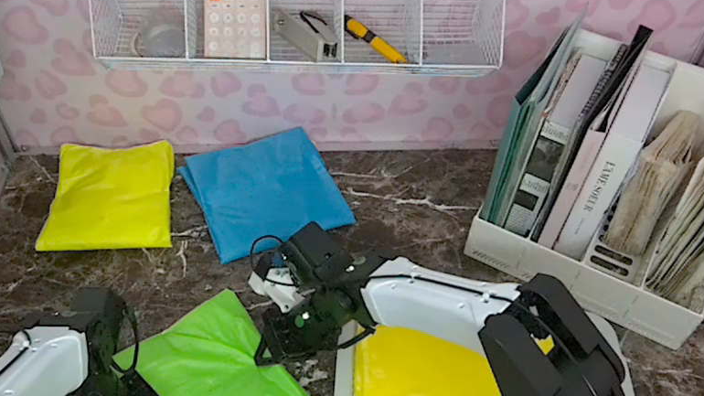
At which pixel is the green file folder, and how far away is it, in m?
(528, 110), 0.858 m
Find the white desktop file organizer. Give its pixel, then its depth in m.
(623, 174), 0.907 m
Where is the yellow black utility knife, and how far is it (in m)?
(356, 26), 1.014 m
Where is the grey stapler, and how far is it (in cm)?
(316, 39), 90.8 cm
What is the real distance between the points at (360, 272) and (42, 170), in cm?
70.4
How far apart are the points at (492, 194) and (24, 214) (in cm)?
75.9
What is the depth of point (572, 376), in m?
0.586
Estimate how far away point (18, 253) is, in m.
1.096
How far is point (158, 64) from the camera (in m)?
0.970
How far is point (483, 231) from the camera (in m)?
1.015
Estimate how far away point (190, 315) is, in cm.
99.8
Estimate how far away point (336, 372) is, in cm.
84.4
